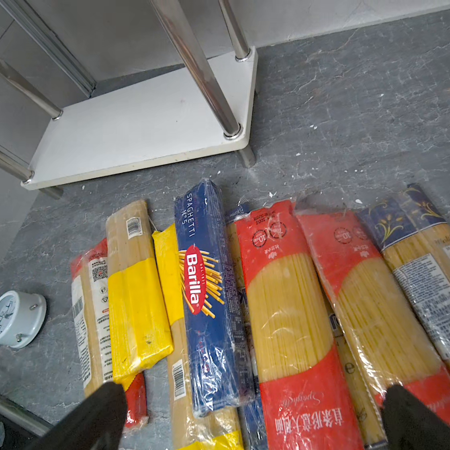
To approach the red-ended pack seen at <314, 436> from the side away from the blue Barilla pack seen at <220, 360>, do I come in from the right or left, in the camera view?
right
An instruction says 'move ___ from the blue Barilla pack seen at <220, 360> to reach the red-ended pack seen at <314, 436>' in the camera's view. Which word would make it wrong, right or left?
left
